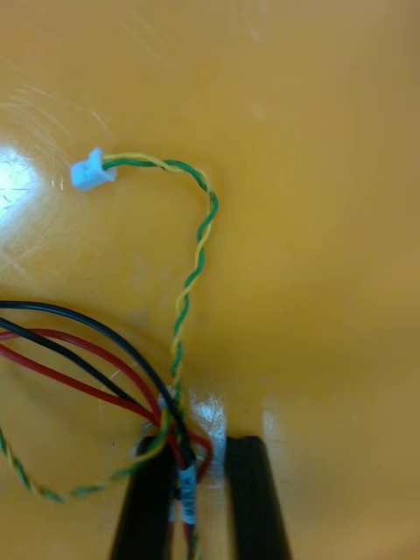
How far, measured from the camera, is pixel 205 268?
78mm

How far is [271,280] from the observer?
78mm

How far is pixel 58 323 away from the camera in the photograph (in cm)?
8.4

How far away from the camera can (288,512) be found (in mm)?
105

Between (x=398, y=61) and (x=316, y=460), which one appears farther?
(x=316, y=460)

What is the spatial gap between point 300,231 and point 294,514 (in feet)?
0.291

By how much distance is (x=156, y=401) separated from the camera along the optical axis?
0.091m

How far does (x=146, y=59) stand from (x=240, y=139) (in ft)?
0.074

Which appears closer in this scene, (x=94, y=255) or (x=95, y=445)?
(x=94, y=255)

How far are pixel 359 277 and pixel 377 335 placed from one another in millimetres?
16

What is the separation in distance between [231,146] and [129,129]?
2.0 cm

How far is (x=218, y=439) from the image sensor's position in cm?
9.5

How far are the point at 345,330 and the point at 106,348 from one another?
0.192ft

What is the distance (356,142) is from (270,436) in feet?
0.250

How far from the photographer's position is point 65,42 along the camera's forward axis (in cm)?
6.3

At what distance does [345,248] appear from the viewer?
0.247 feet

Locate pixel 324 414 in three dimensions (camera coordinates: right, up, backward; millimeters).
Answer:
(32, -36, -92)

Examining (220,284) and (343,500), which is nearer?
(220,284)

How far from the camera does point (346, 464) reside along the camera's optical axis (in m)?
0.098

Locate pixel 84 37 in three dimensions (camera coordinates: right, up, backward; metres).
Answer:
(-0.022, 0.044, -0.063)

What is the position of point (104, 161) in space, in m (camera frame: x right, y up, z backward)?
(-0.020, 0.024, -0.070)
